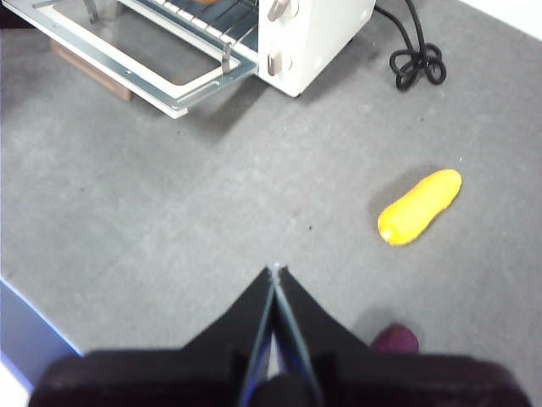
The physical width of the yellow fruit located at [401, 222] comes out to 4.1 cm.
